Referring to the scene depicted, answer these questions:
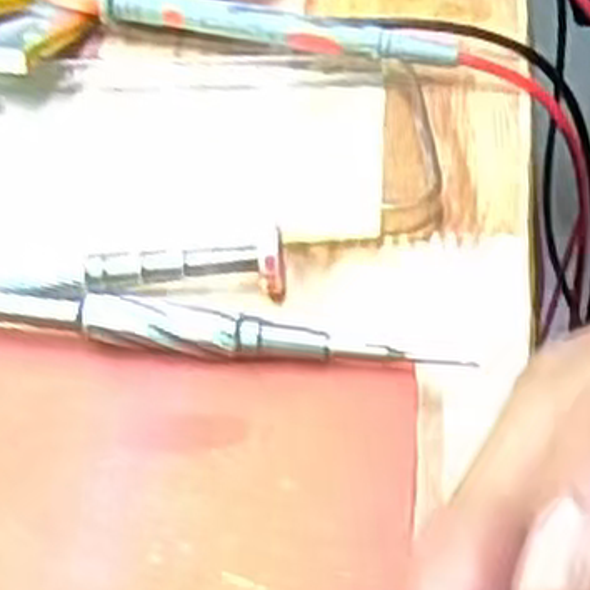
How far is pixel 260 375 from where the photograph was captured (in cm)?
27.4

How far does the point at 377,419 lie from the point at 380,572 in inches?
1.74

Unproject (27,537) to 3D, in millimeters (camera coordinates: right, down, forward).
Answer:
(-51, 46, 241)

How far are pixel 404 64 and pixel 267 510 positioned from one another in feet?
0.58

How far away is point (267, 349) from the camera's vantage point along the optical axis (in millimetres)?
274

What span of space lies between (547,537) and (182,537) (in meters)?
0.11

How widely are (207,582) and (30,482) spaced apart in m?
0.04

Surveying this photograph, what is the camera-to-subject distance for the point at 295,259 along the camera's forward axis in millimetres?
318

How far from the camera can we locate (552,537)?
5.59 inches

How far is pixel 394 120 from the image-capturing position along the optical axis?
37.2 cm

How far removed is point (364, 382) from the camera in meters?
0.28

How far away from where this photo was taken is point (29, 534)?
24.1 centimetres

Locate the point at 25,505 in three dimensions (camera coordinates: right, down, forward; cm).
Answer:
(-5.2, 4.1, 24.7)

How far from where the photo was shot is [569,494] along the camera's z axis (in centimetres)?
14.3

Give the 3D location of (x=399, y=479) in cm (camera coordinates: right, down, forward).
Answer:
(2.1, 3.7, 25.2)

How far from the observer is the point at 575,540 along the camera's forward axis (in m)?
0.14
